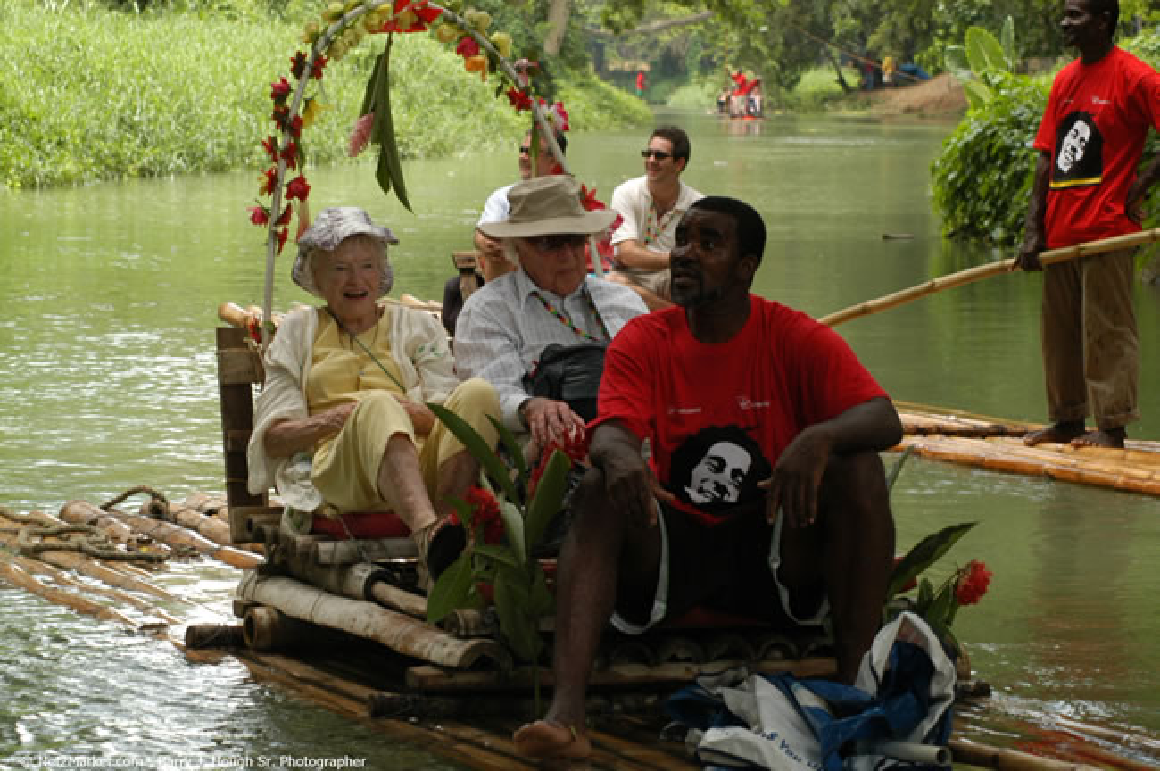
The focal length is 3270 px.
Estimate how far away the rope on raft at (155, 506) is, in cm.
1129.0
